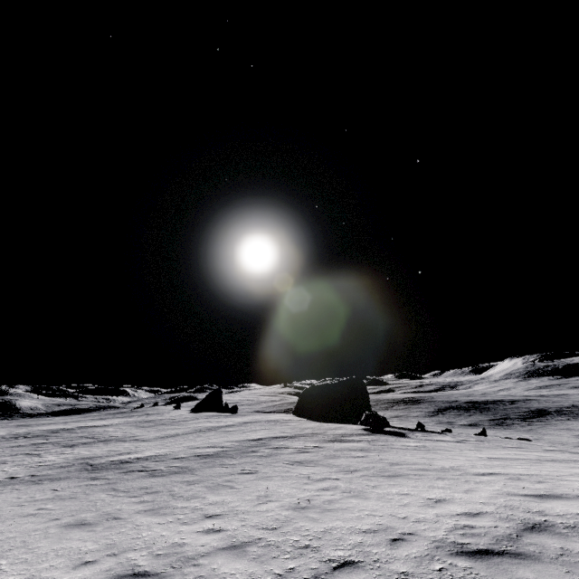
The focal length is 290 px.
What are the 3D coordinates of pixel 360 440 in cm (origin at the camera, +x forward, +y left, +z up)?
(1878, -461, -977)

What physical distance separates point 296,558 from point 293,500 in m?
3.45

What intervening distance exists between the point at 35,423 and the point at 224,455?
68972mm

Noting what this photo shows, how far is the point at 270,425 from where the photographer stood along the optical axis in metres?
30.2

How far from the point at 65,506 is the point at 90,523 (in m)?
2.83

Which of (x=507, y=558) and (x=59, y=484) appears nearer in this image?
(x=507, y=558)

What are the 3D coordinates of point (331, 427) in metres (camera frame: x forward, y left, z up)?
(26.44, -3.84, -12.60)

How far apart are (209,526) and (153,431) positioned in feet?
108

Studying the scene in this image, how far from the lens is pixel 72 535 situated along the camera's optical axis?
690 centimetres

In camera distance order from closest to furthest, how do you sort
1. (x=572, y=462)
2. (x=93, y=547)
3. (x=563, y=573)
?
(x=563, y=573)
(x=93, y=547)
(x=572, y=462)

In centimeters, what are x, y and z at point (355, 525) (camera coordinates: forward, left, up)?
(626, -144, -509)

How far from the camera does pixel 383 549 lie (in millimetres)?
5156

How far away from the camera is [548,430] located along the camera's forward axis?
1982 inches

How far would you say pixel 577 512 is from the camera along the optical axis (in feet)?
20.4

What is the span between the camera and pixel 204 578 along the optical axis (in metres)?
4.61

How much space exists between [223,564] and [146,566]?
142cm

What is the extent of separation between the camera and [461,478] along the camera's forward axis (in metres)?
9.53

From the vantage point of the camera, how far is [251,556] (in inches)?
204

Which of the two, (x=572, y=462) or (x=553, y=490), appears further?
(x=572, y=462)

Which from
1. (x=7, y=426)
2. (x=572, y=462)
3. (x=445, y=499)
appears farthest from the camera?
(x=7, y=426)

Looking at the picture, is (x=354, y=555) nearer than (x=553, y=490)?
Yes

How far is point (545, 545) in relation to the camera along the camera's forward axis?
4.97 metres

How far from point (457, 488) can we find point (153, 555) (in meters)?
8.00
